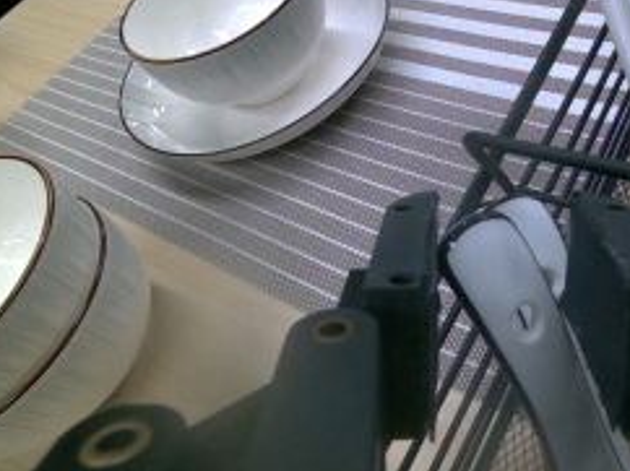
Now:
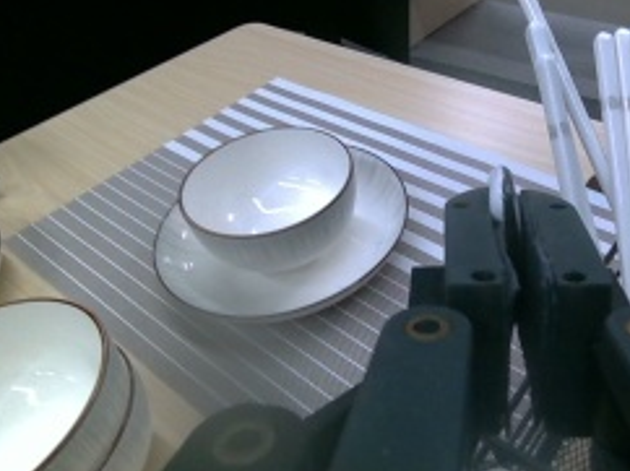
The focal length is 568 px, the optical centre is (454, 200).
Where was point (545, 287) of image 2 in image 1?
on the gripper
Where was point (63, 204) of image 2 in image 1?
[31, 95]
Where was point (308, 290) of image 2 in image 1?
[293, 114]
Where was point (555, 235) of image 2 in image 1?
on the gripper
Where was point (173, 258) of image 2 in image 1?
[144, 115]
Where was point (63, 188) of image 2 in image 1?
[29, 80]
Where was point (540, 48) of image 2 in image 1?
out of view
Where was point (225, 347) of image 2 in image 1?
[220, 193]
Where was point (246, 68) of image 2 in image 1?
out of view
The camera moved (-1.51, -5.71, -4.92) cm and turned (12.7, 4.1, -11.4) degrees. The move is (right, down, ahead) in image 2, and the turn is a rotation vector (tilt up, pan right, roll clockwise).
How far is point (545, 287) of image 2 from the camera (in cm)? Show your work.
Same point in image 1: it moves with the camera, so can't triangulate
Depth ≈ 7.9 cm
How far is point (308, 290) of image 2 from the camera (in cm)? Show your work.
Same point in image 1: (293, 114)
Lens distortion: small
With the camera's turn undone = (293, 114) rotated by (-12.7, -4.1, 11.4) degrees = (259, 205)
Disparity in y = 205 − 290 = -85 px
Pixels from centre = 205 − 200 = 5 px
Depth = (focal length × move down − pixels from centre × move ahead) / disparity = (568 × (-5.71) − 5 × (-4.92)) / (-85) = (-3243.28 − (-24.6)) / (-85) = -3218.68 / (-85) = 37.9 cm
